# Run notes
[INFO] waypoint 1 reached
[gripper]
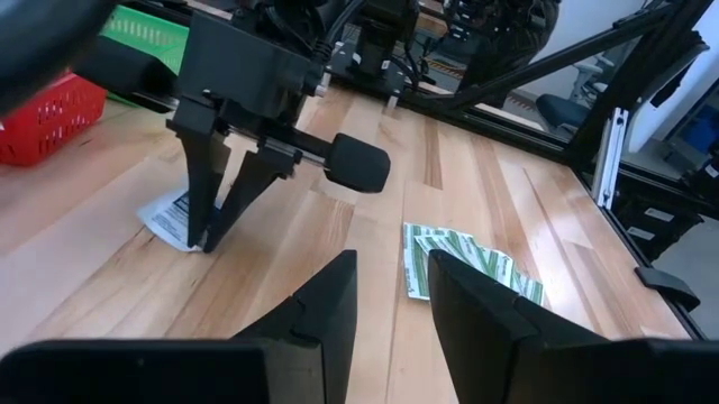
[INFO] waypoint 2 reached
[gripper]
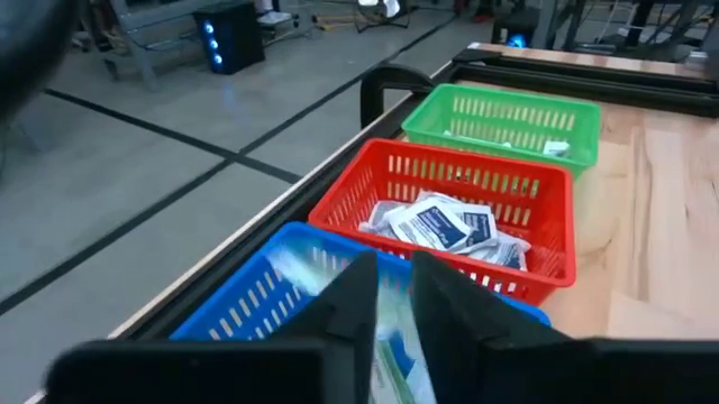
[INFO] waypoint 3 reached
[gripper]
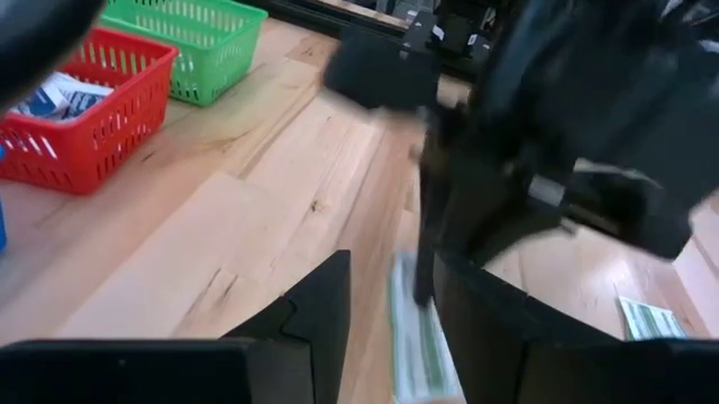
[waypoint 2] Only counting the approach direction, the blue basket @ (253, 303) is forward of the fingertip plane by 8.0 centimetres.
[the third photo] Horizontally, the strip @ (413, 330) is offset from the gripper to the right.
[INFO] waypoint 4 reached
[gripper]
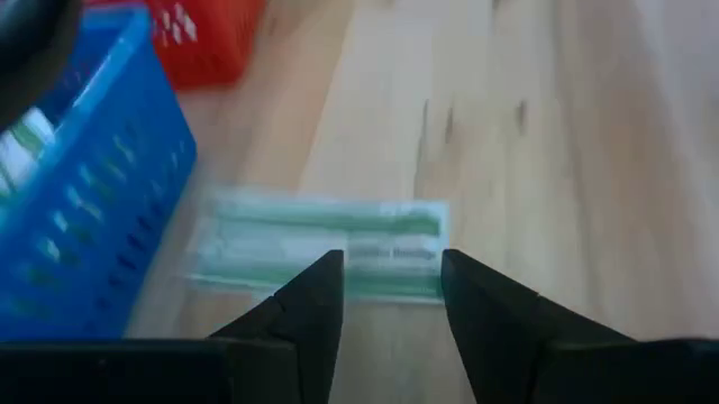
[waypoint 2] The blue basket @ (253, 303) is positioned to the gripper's left.
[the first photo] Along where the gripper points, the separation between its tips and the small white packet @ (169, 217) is 13.5 centimetres.
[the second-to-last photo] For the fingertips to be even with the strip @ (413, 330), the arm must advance 6.5 centimetres.
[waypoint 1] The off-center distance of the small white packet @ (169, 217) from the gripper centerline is 14.3 centimetres to the left.
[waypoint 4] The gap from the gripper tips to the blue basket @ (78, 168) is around 9.1 centimetres.
